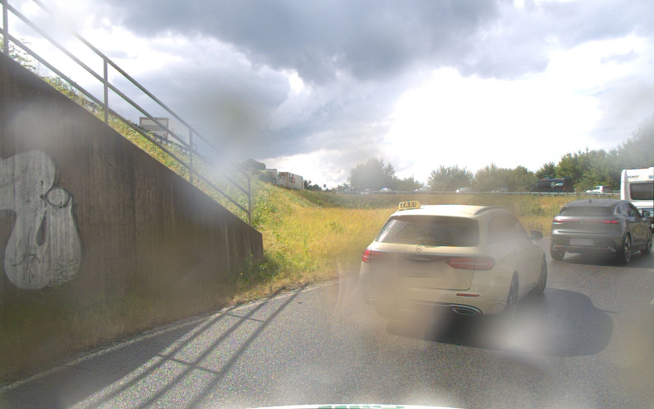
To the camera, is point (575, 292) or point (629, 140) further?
point (629, 140)

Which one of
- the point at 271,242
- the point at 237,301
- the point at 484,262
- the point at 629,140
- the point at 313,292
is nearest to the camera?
the point at 484,262

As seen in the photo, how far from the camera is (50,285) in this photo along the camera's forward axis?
790 centimetres

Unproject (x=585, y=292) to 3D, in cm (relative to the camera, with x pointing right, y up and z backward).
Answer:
(424, -147, -923)

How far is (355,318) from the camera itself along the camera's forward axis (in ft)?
21.7

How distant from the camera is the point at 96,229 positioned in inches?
344

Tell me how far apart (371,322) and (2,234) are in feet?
16.3

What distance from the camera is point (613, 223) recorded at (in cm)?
1297

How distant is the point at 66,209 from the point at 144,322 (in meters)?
2.70

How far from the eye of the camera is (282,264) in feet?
42.5

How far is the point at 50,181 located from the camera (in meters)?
8.00

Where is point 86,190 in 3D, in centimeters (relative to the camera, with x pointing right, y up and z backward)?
(-386, 16, -864)

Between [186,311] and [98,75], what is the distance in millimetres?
4262

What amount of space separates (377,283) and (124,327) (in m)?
3.03

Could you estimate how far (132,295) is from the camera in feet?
28.3

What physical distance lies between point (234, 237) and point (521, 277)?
6.66 m

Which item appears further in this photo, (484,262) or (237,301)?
(237,301)

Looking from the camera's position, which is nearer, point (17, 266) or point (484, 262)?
point (484, 262)

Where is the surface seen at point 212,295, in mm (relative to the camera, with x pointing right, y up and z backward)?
(-1886, -1411, -8665)

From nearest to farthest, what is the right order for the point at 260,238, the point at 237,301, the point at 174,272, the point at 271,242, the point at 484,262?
1. the point at 484,262
2. the point at 237,301
3. the point at 174,272
4. the point at 260,238
5. the point at 271,242

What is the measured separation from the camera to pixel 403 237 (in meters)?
6.51

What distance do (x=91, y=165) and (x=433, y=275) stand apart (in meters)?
5.70

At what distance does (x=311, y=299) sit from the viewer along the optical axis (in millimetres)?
8518
